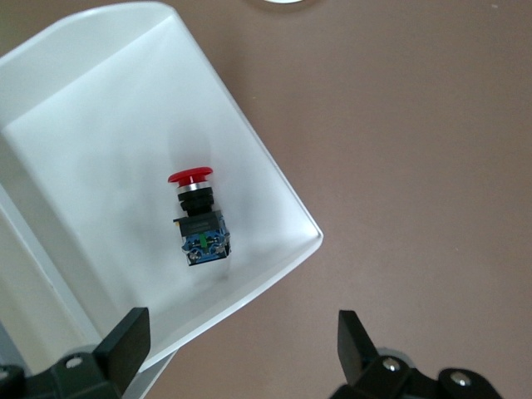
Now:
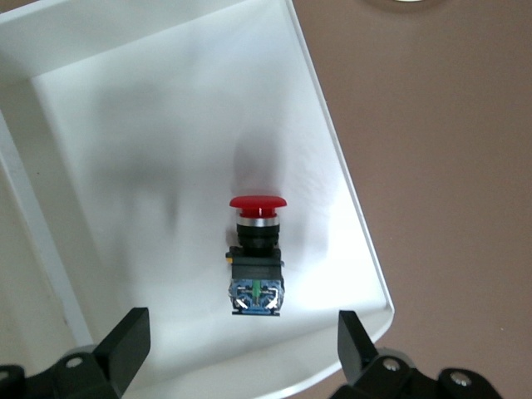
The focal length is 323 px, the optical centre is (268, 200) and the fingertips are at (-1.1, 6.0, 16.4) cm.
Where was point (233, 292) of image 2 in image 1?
[186, 248]
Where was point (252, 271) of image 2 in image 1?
[195, 227]
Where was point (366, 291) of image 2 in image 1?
[296, 224]
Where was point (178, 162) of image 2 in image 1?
[124, 162]
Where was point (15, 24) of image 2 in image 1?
out of view
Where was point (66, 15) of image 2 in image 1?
[15, 72]
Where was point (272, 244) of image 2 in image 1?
[207, 202]
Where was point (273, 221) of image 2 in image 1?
[203, 184]
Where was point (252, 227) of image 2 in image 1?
[188, 192]
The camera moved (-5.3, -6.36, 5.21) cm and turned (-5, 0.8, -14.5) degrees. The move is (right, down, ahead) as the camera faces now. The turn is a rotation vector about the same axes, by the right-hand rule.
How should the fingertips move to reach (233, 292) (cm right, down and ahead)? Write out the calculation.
Same point in image 1: (186, 248)
Lens distortion: small
With the camera's turn undone = (186, 248) rotated by (5, -0.8, 14.5) degrees = (176, 197)
Disparity in y = 197 - 292 = -95 px
Pixels from centre = 197 - 200 = -3 px
Depth = (focal length * move down - pixels from centre * move ahead) / disparity = (323 * (-6.36) - (-3) * 5.21) / (-95) = (-2054.28 - (-15.63)) / (-95) = -2038.65 / (-95) = 21.5 cm
Right of the camera = (x - centre x) * depth / focal length = (233 - 268) * 21.5 / 323 = -2.3 cm
Down from the camera = (y - centre y) * depth / focal length = (292 - 200) * 21.5 / 323 = 6.1 cm
Offset = (right, down, depth) - fingertips = (-2.3, 6.1, 21.5) - (-1.1, 6.0, 16.4) = (-1.2, 0.1, 5.1) cm
Between the fingers? no
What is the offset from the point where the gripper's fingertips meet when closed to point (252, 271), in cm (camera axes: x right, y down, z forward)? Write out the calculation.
Same point in image 1: (195, 227)
Lens distortion: small
With the camera's turn undone = (195, 227) rotated by (5, -0.8, 14.5) degrees = (189, 179)
Disparity in y = 179 - 271 = -92 px
Pixels from centre = 179 - 200 = -21 px
Depth = (focal length * move down - pixels from centre * move ahead) / disparity = (323 * (-6.36) - (-21) * 5.21) / (-92) = (-2054.28 - (-109.41)) / (-92) = -1944.87 / (-92) = 21.1 cm
Right of the camera = (x - centre x) * depth / focal length = (252 - 268) * 21.1 / 323 = -1.0 cm
Down from the camera = (y - centre y) * depth / focal length = (271 - 200) * 21.1 / 323 = 4.6 cm
Offset = (right, down, depth) - fingertips = (-1.0, 4.6, 21.1) - (-1.1, 6.0, 16.4) = (0.1, -1.4, 4.7) cm
Between the fingers? no
